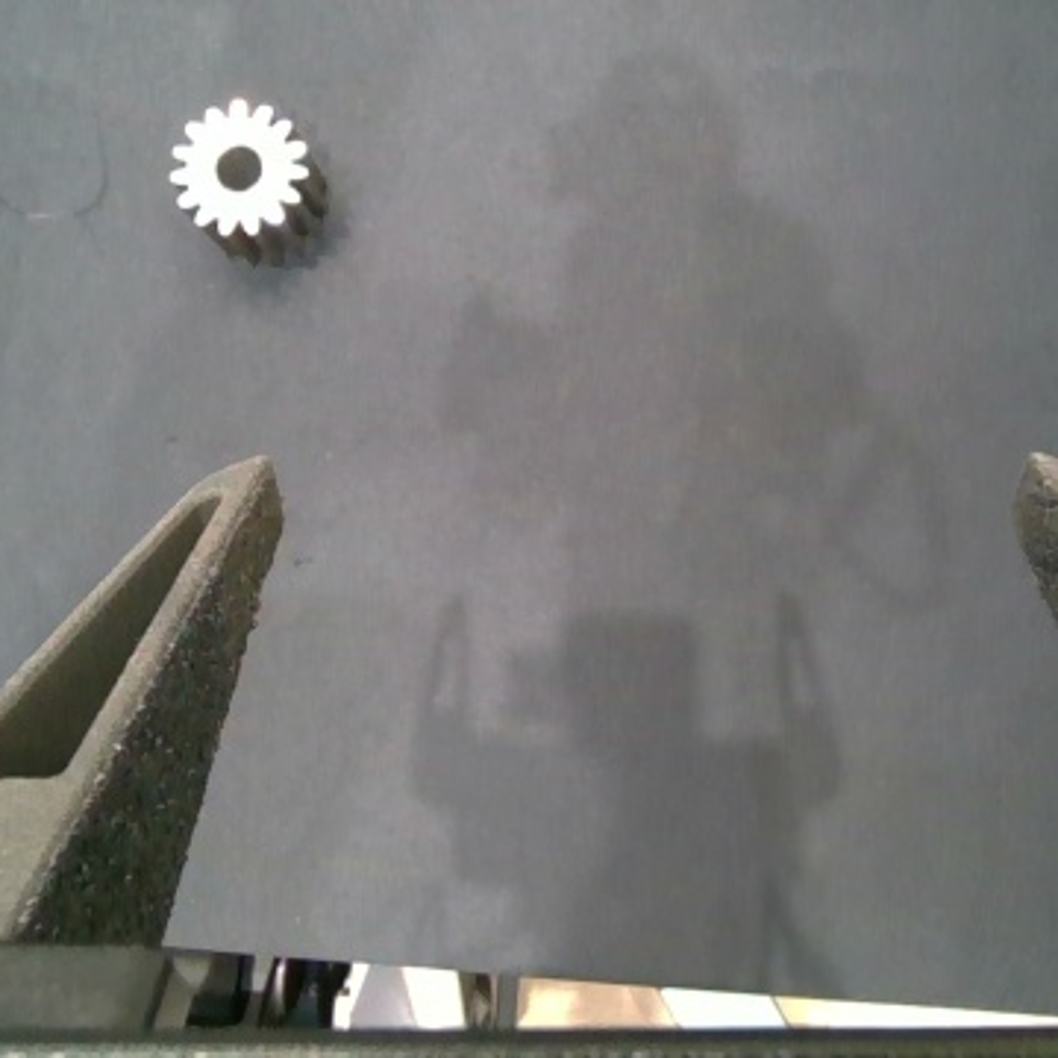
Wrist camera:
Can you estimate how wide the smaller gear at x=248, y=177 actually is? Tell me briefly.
About 4.1 cm, judging by the image.
